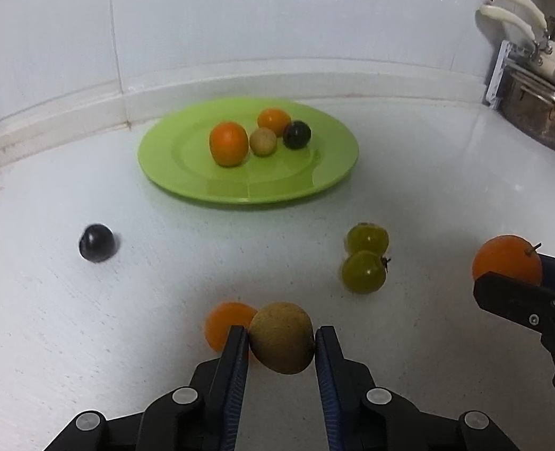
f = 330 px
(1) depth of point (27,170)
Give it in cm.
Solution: 31.5 cm
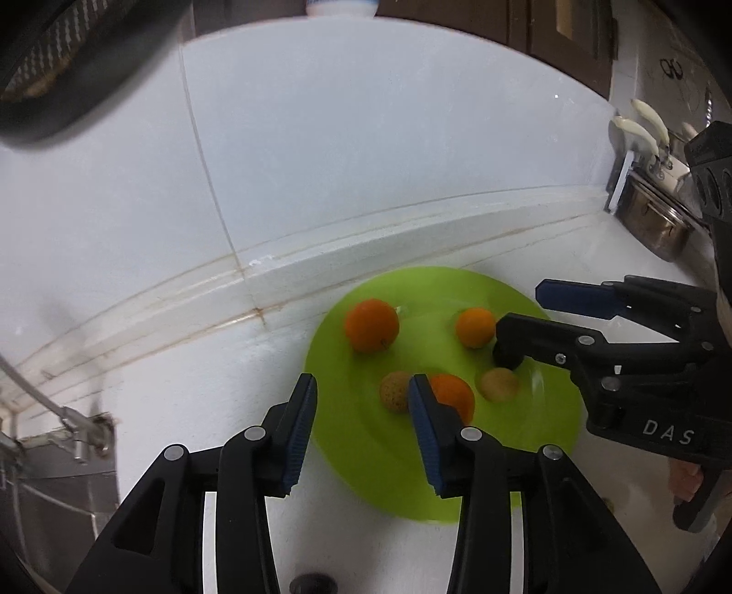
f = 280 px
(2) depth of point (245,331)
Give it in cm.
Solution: 24.6 cm
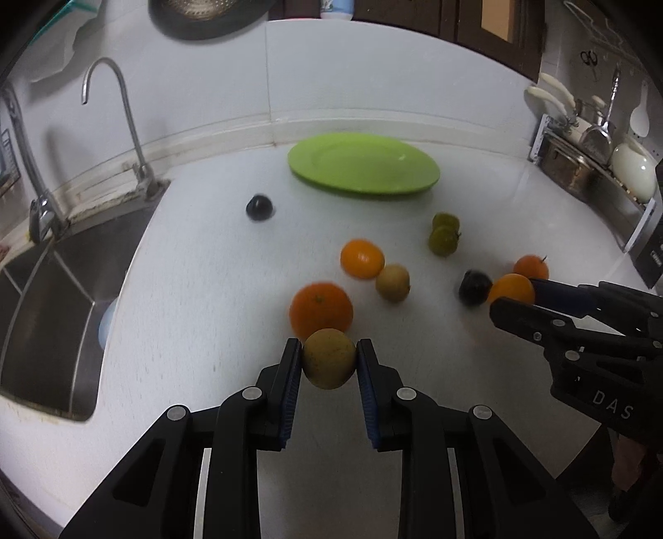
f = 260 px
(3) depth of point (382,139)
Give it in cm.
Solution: 39.2 cm
